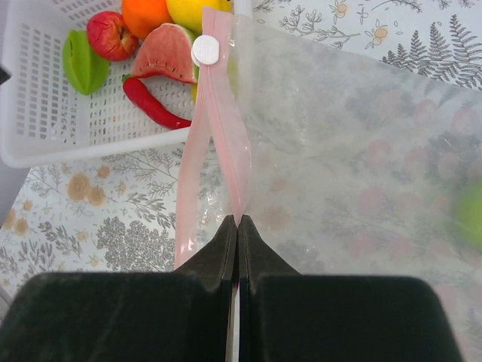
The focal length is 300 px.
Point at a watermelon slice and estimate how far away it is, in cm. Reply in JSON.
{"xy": [164, 53], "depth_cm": 37.0}
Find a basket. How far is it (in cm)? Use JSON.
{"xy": [53, 124], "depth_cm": 43.2}
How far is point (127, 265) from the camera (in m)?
0.419
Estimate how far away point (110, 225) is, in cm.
43.8
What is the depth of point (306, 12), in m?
0.369
